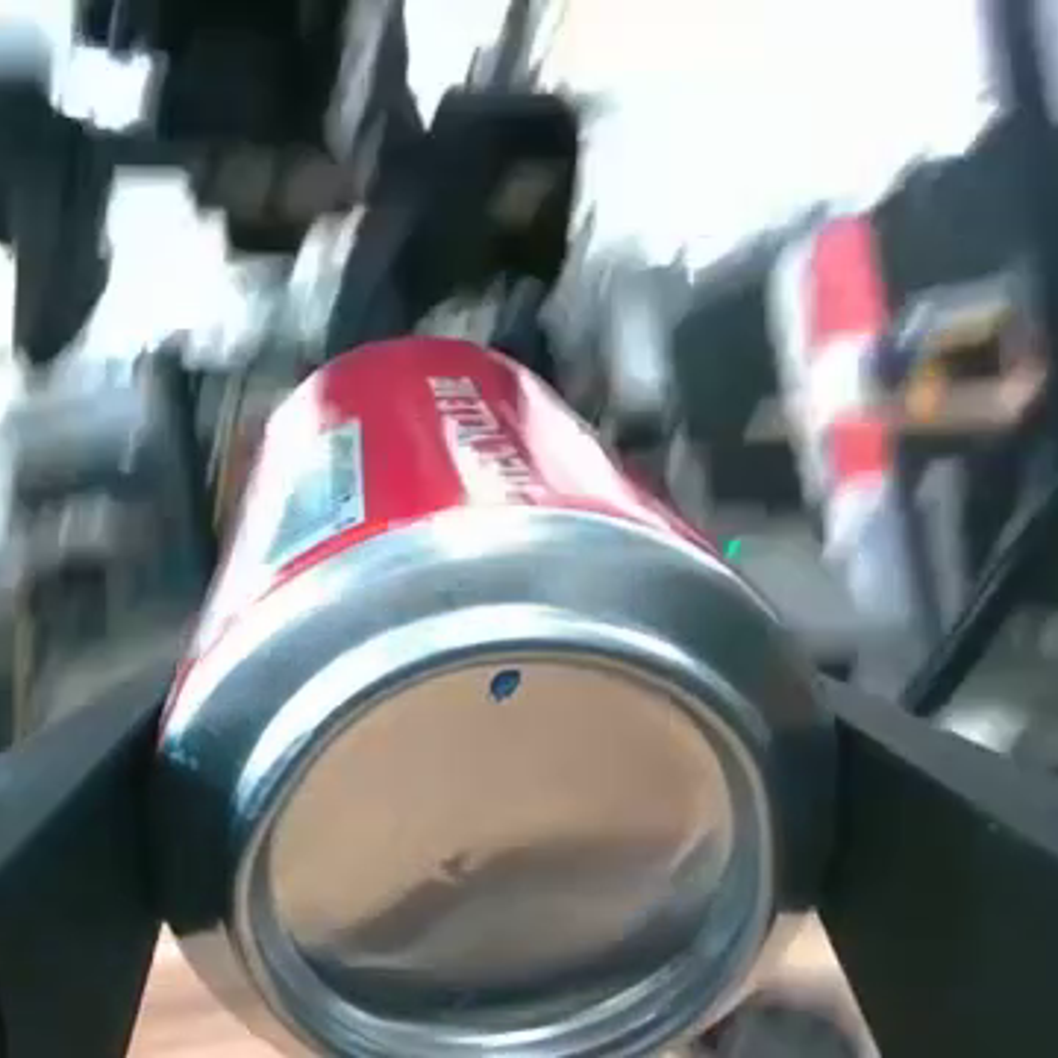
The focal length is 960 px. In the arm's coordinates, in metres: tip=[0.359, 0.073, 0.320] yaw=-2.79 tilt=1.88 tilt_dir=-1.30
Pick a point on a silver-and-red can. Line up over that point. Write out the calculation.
Silver-and-red can: pixel (495, 780)
Going straight down, the gripper lands at: (484, 703)
Error right in the image ≈ -0.002 m
Error up in the image ≈ -0.029 m
Image right, in the arm's axes = (cos(yaw), sin(yaw)) = (cos(-2.79), sin(-2.79)) = (-0.939, -0.344)
Image up, in the arm's axes = (-sin(yaw), cos(yaw)) = (0.344, -0.939)
Move = error right · image right + error up · image up = -0.002 · (-0.939, -0.344) + (-0.029) · (0.344, -0.939) = (-0.008, 0.028) m
Goal = tip + move = (0.359, 0.073) + (-0.008, 0.028) = (0.351, 0.101) m
Distance to move = √((-0.008)² + 0.028²) = 0.029 m
Lined up before moving (within 0.02 m)? 0.029 ≥ 0.02, so no
